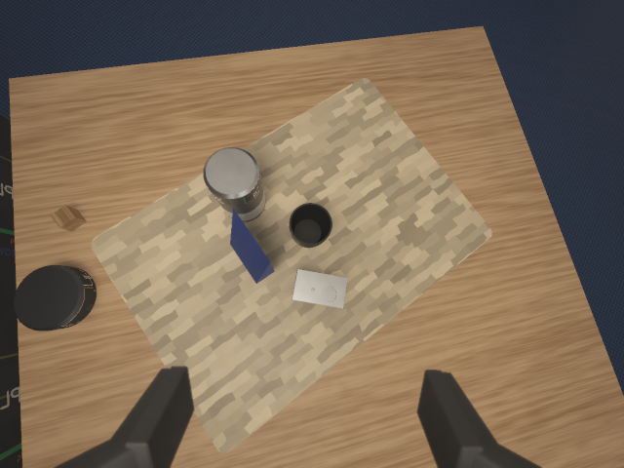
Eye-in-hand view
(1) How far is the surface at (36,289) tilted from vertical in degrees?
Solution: 90°
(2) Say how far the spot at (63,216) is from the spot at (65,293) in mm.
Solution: 110 millimetres
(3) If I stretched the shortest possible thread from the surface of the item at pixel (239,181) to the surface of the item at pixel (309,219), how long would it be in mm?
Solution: 48 millimetres
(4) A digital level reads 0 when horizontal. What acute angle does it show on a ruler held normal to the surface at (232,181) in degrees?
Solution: 90°
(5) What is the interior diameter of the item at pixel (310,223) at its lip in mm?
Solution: 55 millimetres
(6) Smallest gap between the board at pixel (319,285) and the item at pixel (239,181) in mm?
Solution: 102 millimetres
